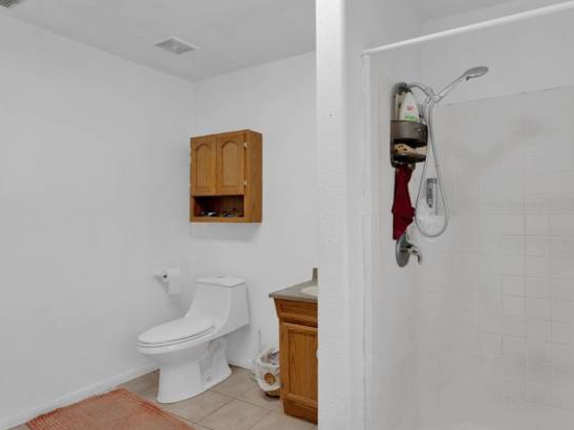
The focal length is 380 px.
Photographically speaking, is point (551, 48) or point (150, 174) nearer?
point (551, 48)

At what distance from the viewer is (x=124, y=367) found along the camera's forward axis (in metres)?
2.99

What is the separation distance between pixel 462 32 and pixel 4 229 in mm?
2661

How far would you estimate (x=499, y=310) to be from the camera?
1917 mm

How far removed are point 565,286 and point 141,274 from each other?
9.41 ft

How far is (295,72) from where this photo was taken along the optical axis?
2862 mm

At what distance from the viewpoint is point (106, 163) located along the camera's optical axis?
9.63 feet

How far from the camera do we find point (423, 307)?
2030 millimetres

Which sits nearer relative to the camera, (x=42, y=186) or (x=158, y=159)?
(x=42, y=186)

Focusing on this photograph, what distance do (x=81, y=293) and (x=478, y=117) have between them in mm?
2774

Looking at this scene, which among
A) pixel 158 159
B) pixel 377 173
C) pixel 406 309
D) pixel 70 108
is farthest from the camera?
pixel 158 159

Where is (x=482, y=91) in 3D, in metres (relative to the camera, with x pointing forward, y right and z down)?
(1.96, 1.07, -0.68)

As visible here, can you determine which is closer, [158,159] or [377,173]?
[377,173]

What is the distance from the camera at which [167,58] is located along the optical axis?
3.00 meters

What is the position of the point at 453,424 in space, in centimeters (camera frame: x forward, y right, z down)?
(196, 91, 114)

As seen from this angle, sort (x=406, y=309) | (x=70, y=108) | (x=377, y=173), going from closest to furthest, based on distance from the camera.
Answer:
(x=377, y=173), (x=406, y=309), (x=70, y=108)

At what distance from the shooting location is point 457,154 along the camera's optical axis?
2017mm

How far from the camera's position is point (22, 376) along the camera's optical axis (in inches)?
99.7

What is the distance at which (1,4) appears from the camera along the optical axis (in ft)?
7.74

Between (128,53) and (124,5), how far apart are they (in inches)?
27.2

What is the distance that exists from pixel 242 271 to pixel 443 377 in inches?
67.3

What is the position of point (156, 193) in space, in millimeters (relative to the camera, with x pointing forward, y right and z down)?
(3238, -1024, -174)

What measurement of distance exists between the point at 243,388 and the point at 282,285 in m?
0.77
